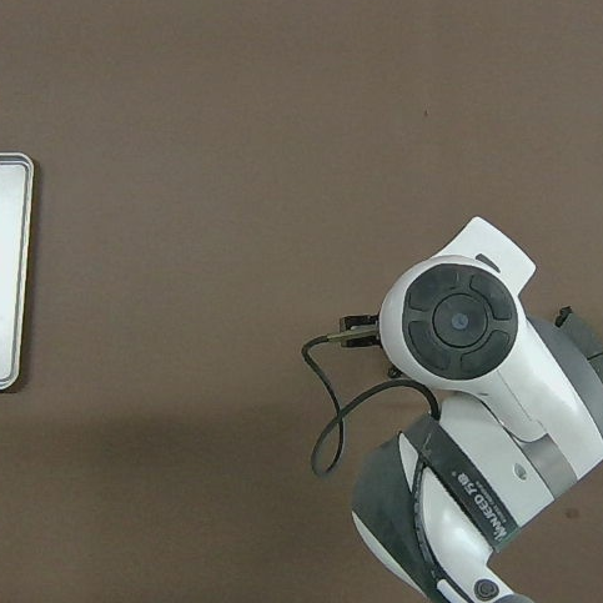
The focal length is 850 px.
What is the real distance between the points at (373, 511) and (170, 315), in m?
0.414
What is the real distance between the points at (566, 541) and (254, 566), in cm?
31.0
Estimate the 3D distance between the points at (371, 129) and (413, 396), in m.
0.282
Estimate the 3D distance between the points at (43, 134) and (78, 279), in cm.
15.8
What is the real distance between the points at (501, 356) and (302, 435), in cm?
40.5
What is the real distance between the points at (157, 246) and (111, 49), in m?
0.218
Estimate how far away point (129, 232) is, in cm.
88.5
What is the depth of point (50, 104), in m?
0.896
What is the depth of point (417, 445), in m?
0.549
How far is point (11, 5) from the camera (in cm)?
92.0
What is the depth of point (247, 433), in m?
0.855
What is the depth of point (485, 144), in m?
0.900
